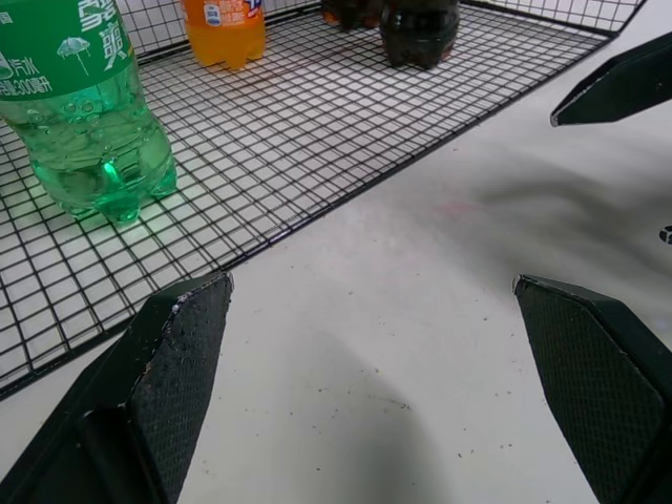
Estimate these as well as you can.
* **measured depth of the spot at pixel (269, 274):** 18.2 centimeters
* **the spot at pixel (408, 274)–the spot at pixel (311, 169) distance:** 9.6 centimeters
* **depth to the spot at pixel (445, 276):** 17.5 centimeters
